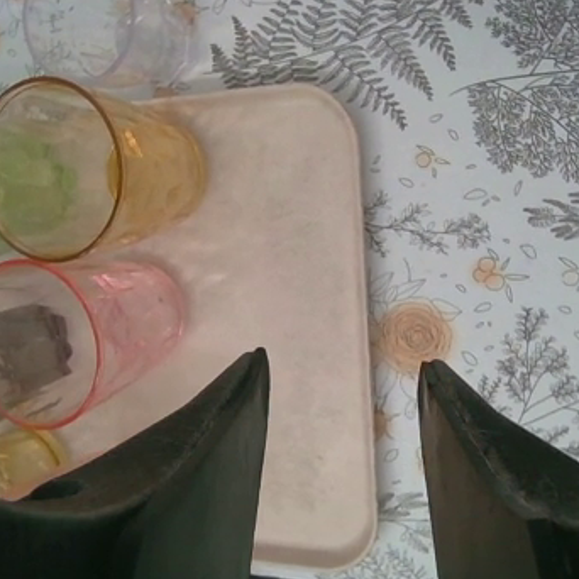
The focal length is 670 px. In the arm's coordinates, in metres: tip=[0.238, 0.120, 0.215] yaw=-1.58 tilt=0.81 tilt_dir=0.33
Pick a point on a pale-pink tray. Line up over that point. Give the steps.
Pale-pink tray: pixel (288, 237)
Spot straight below the gripper: (478, 279)
Offset right in the image ≈ -0.102 m
Offset up in the image ≈ 0.019 m
Image right, in the arm's axes = (cos(yaw), sin(yaw)) = (cos(-1.58), sin(-1.58)) = (-0.009, -1.000)
Image up, in the arm's axes = (-sin(yaw), cos(yaw)) = (1.000, -0.009)
Move = offset right × image right + offset up × image up = -0.102 × (-0.009, -1.000) + 0.019 × (1.000, -0.009) = (0.020, 0.102) m
Goal = tip + move = (0.238, 0.120) + (0.020, 0.102) = (0.258, 0.222) m
Distance to move = √(0.020² + 0.102²) = 0.104 m
Already lined up (within 0.02 m)? 0.104 ≥ 0.02, so no
